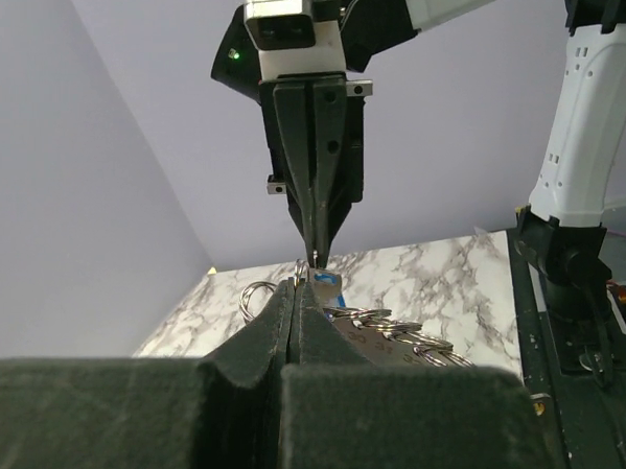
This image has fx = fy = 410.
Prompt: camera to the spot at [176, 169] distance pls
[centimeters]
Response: About 97.9 centimeters from the camera.

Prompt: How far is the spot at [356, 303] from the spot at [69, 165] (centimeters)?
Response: Estimated: 59.6 centimeters.

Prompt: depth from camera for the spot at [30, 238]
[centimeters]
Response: That's 68.8 centimeters.

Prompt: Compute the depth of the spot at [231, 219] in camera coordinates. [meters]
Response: Maybe 1.000 meters.

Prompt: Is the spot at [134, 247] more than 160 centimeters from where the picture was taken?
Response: No.

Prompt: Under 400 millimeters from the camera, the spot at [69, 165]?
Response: No.

